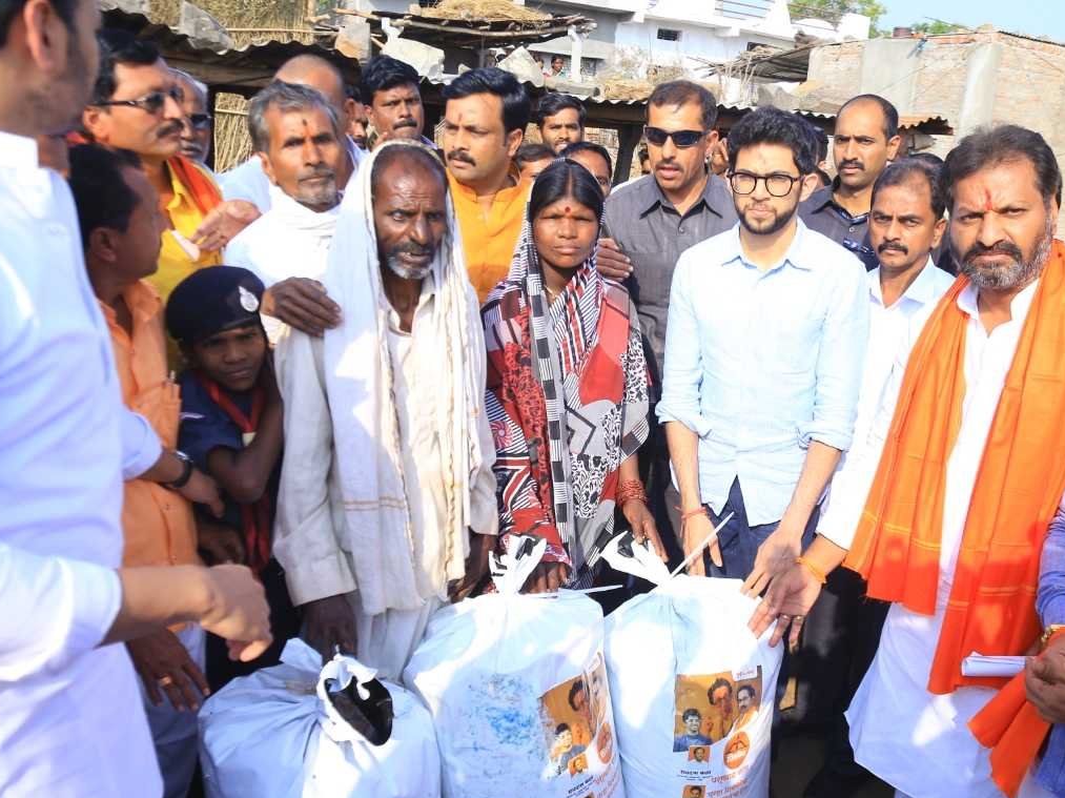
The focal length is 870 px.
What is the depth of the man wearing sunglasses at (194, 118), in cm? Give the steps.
Edge pixels: (187, 73), (203, 168)
True size: about 35.8 cm
Size in pixels = sqrt((203 - 187)^2 + (168 - 73)^2) = 96 px
Distance = focal length * true size / size in pixels = 870 * 35.8 / 96 = 324.4 cm
